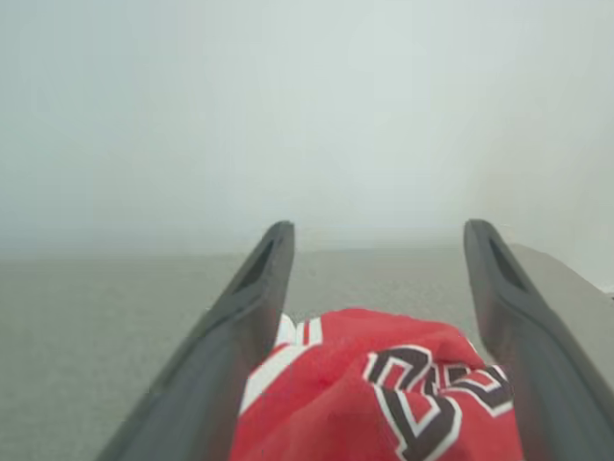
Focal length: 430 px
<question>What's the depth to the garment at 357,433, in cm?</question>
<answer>13.6</answer>
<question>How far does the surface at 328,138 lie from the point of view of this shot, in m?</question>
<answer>0.544</answer>
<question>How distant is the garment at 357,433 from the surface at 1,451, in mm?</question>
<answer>170</answer>
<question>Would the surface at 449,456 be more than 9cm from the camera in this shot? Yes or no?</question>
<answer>yes</answer>
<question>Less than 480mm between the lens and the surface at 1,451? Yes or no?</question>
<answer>yes</answer>
